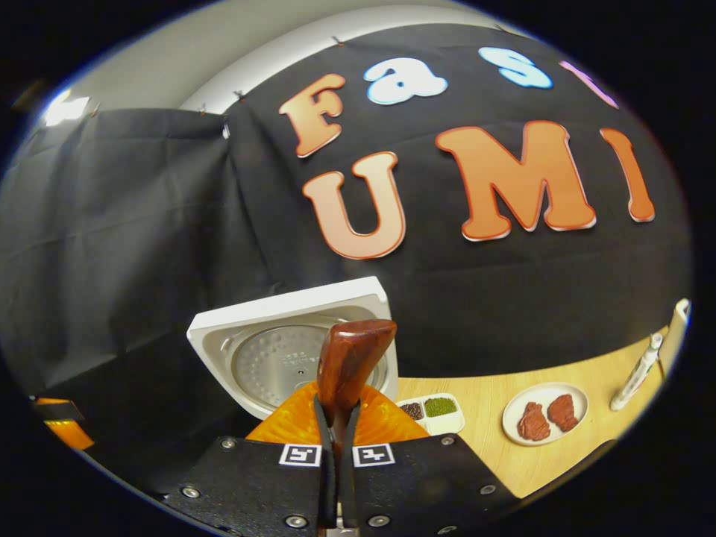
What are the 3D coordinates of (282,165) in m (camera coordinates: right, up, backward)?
(-0.247, 0.399, -0.705)

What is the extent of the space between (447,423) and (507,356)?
0.996 feet

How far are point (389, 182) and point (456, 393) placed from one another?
631 millimetres

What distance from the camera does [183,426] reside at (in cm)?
39.8

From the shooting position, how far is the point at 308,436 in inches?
2.53

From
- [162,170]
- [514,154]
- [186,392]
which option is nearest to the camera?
[514,154]

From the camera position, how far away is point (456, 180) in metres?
0.497

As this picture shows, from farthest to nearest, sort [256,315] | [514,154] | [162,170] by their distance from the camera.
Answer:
[162,170] > [514,154] > [256,315]

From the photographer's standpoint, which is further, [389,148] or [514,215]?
[389,148]

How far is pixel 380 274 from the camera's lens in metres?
0.665

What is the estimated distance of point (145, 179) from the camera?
0.459 metres

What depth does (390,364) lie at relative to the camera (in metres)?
0.238

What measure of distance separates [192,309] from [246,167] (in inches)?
23.76

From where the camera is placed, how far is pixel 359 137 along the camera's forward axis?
22.05 inches

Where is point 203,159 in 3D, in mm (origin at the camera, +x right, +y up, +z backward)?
(-559, 469, -660)

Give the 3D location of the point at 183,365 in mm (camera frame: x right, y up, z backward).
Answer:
(-488, -315, -483)

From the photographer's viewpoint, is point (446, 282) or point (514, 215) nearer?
point (514, 215)

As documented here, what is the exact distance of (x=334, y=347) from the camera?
6.9cm

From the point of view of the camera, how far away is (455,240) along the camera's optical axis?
545mm

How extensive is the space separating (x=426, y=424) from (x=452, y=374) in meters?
0.290

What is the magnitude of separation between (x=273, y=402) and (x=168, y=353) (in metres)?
0.461

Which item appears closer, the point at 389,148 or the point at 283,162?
the point at 389,148

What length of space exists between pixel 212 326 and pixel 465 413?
0.537 metres
